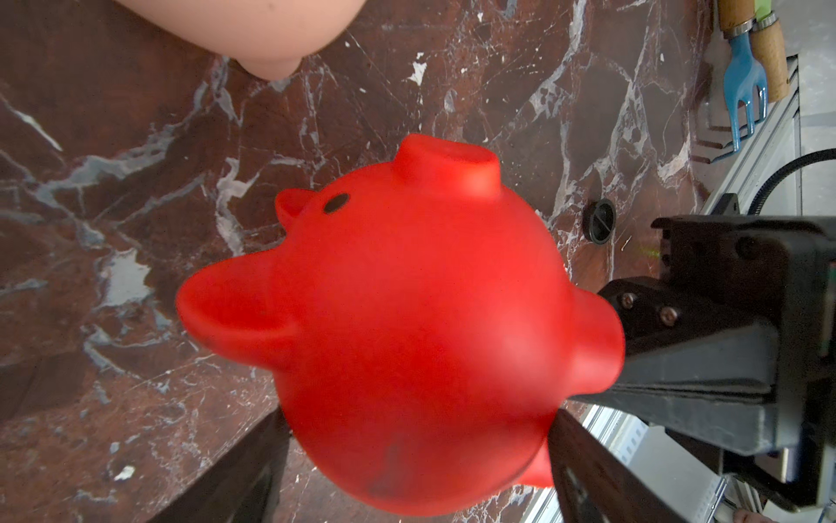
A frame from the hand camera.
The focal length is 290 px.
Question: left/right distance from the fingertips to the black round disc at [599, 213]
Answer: 150 millimeters to the right

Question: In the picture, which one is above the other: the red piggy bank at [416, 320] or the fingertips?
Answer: the red piggy bank at [416, 320]

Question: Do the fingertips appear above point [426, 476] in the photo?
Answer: yep

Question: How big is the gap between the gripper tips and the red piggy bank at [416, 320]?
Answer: 48 millimeters

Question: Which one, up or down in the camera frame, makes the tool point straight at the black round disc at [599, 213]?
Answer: up

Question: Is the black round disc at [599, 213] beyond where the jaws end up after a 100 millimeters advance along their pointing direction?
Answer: yep

